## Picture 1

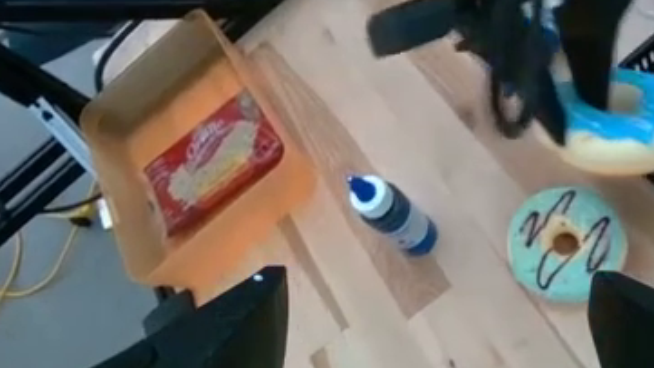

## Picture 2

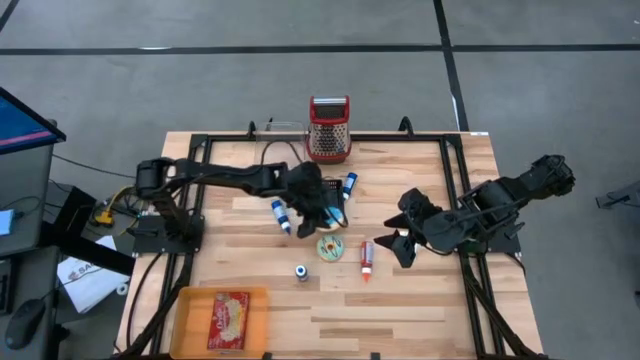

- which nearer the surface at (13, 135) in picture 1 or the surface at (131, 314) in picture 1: The surface at (131, 314) in picture 1.
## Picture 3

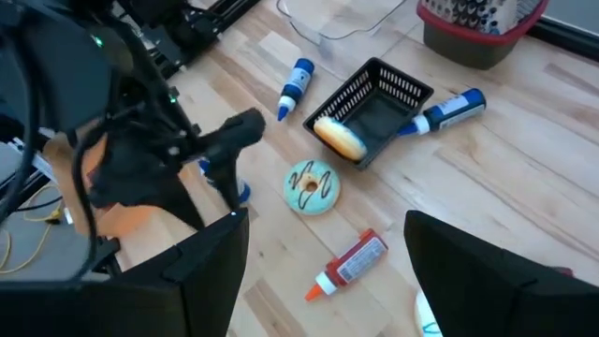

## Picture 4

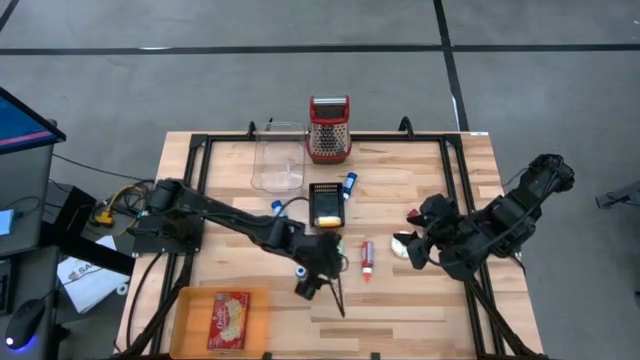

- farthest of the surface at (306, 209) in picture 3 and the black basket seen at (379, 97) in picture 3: The black basket seen at (379, 97) in picture 3.
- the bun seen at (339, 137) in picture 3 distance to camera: 395 millimetres.
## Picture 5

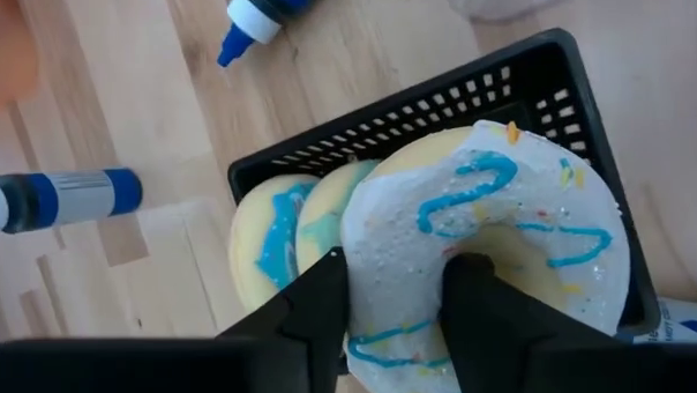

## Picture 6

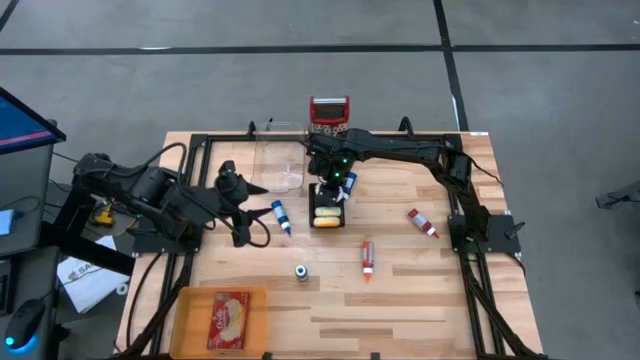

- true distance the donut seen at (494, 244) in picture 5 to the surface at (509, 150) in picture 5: 25 millimetres.
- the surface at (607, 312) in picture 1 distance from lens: 94 millimetres.
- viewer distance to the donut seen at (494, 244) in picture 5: 94 millimetres.
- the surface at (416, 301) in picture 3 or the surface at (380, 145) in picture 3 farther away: The surface at (380, 145) in picture 3.
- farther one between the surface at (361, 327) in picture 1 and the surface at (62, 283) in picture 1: The surface at (62, 283) in picture 1.
